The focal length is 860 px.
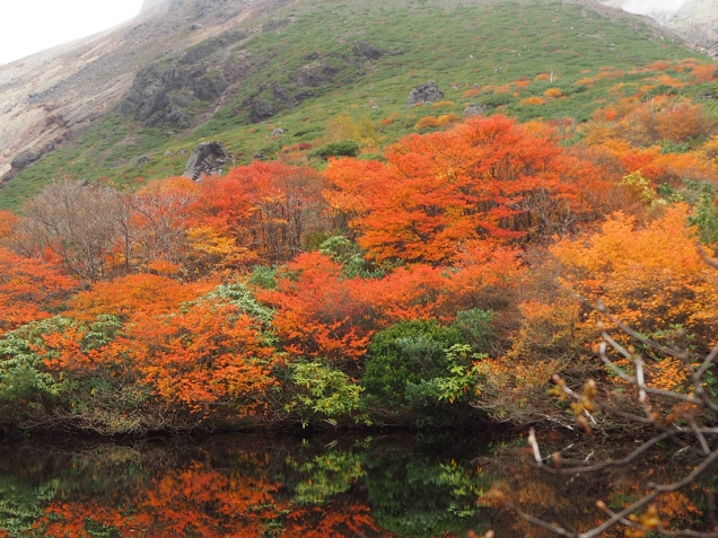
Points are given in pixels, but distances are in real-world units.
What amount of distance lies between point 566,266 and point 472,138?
9.21 metres

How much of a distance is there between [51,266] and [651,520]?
33039 millimetres

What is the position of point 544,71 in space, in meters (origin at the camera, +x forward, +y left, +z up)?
(65.41, -13.91, 14.70)

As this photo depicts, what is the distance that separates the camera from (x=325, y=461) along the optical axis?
22338 mm

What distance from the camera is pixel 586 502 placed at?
15502mm

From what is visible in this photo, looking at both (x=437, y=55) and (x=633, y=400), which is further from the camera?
(x=437, y=55)

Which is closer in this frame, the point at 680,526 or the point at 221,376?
the point at 680,526

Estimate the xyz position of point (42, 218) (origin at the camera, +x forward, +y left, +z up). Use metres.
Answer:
(36.26, 13.26, 2.09)

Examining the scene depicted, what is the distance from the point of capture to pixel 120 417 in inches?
1024

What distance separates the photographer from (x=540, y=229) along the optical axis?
30166 mm

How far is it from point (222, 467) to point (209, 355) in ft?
15.7

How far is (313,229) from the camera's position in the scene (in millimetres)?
36212

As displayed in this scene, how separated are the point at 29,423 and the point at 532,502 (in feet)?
60.5

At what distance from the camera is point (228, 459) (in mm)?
23393

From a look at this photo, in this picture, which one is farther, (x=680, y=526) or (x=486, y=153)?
(x=486, y=153)

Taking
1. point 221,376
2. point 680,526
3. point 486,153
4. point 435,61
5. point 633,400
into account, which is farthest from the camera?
point 435,61

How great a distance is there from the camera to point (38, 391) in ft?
88.7

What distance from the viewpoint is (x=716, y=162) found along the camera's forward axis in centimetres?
3436

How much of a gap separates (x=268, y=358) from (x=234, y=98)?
2301 inches

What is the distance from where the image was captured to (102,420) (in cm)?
2660

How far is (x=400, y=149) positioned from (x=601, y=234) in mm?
15614

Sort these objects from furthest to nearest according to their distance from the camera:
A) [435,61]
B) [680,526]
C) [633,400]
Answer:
1. [435,61]
2. [633,400]
3. [680,526]

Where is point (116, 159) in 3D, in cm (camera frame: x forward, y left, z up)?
(7526, 2095, 938)
